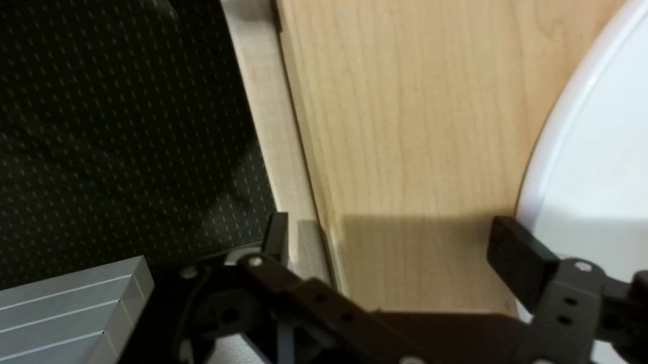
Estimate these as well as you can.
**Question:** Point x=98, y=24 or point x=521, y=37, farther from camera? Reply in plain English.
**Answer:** Point x=98, y=24.

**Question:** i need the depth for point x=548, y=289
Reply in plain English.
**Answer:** Its depth is about 9.7 centimetres.

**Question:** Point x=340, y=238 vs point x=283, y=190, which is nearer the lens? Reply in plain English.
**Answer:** Point x=340, y=238 is closer to the camera.

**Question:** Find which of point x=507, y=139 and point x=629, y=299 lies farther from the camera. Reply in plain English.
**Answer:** The farther one is point x=507, y=139.

